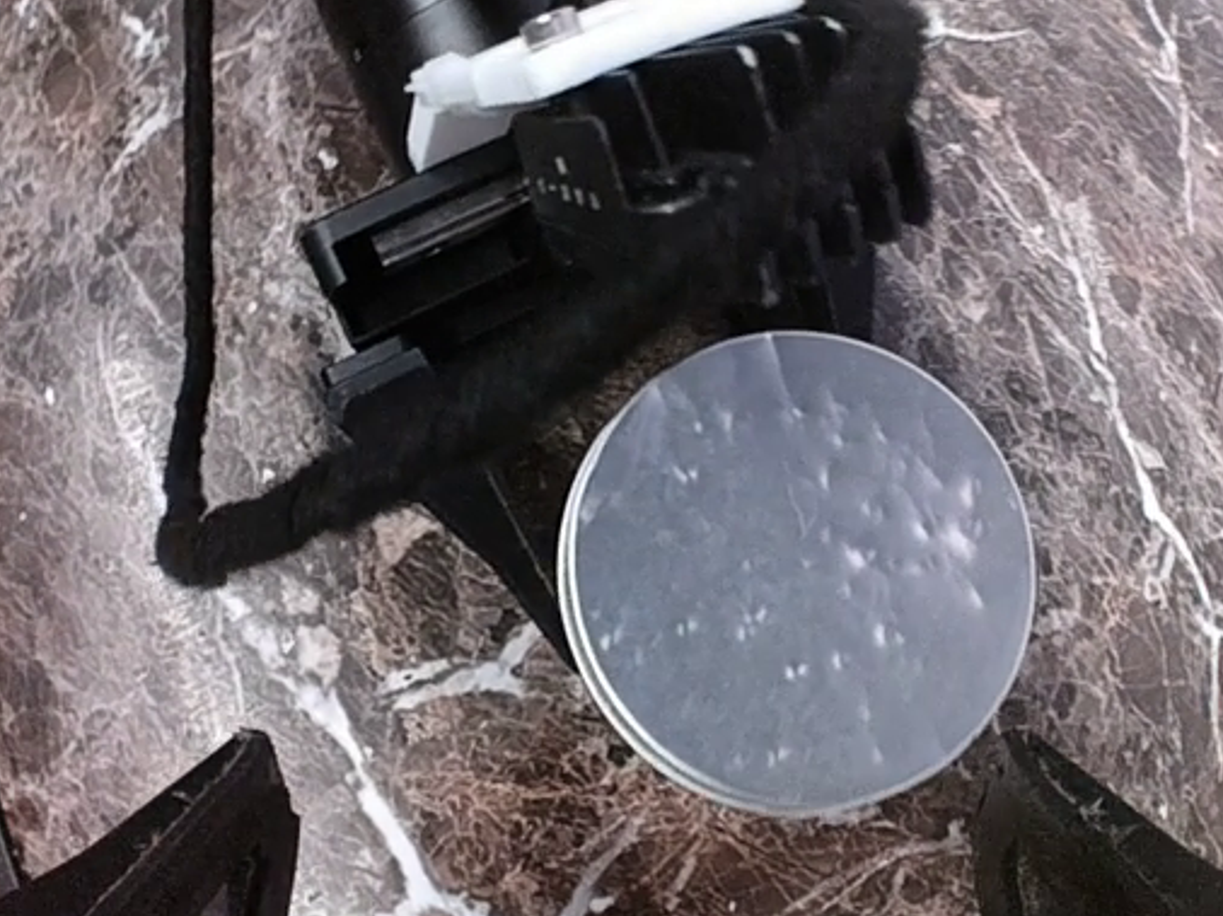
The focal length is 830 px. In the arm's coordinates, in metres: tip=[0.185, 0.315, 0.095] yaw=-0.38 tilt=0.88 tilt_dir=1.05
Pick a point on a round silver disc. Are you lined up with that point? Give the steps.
Round silver disc: at (801, 549)
Going straight down, the gripper lands at: (573, 758)
Gap right in the picture ≈ 0.031 m
Gap up in the picture ≈ 0.036 m
Picture right, in the arm's axes = (cos(yaw), sin(yaw)) = (cos(-0.38), sin(-0.38)) = (0.929, -0.371)
Picture up, in the arm's axes = (-sin(yaw), cos(yaw)) = (0.371, 0.929)
Move = gap right × picture right + gap up × picture up = 0.031 × (0.929, -0.371) + 0.036 × (0.371, 0.929) = (0.042, 0.022) m
Goal = tip + move = (0.185, 0.315) + (0.042, 0.022) = (0.227, 0.337) m
Distance to move = √(0.042² + 0.022²) = 0.047 m
Lined up (within 0.02 m)? 0.047 ≥ 0.02, so no
